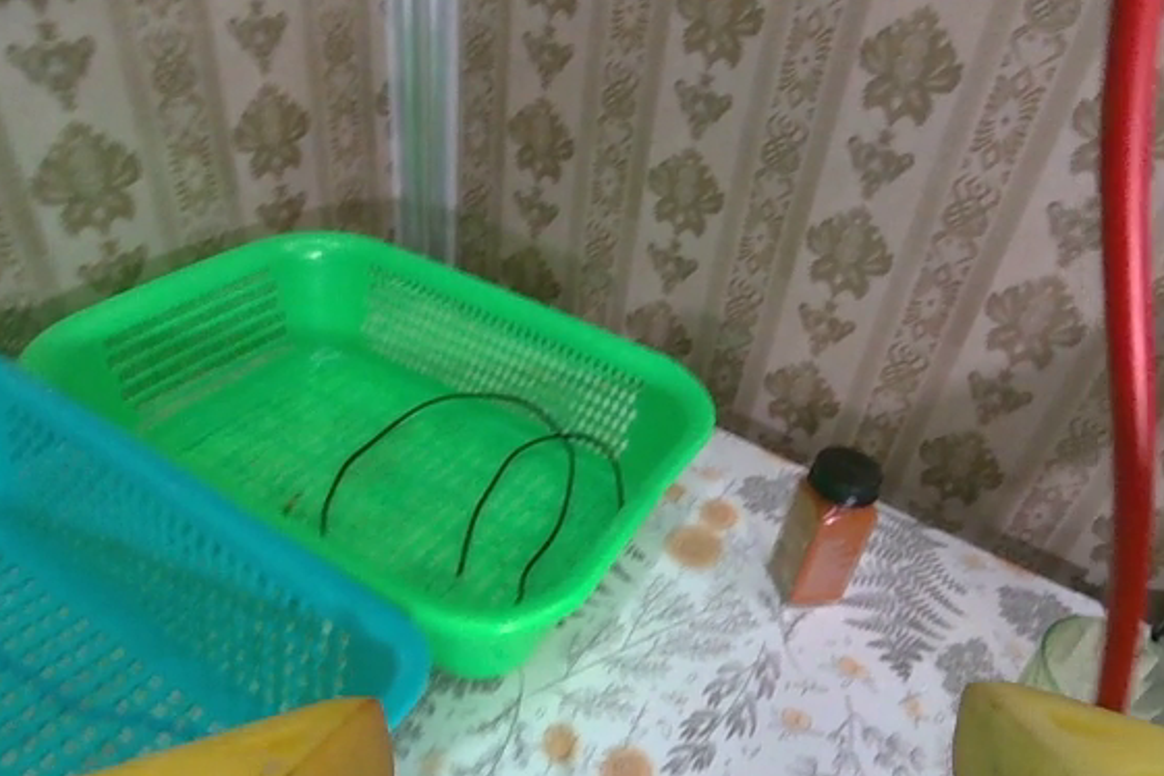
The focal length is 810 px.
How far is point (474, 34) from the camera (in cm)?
67.4
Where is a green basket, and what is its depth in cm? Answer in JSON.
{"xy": [260, 362], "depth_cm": 61.8}
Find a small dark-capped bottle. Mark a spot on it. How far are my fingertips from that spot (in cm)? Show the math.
Where the fingertips would meet: pixel (672, 730), depth ~ 9.4 cm
Small dark-capped bottle: pixel (826, 528), depth ~ 48.9 cm
Ahead = object depth - fingertip depth = 48.9 - 9.4 = 39.5 cm
Right of the fingertips ~ 10.1 cm
Down from the fingertips ~ 2.2 cm
Total distance = sqrt(ahead**2 + right**2 + down**2) = sqrt(39.5**2 + 10.1**2 + 2.2**2) = 40.8 cm
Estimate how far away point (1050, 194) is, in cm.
52.3
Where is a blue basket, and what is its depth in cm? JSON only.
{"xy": [154, 621], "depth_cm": 43.3}
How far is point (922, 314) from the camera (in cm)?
60.6
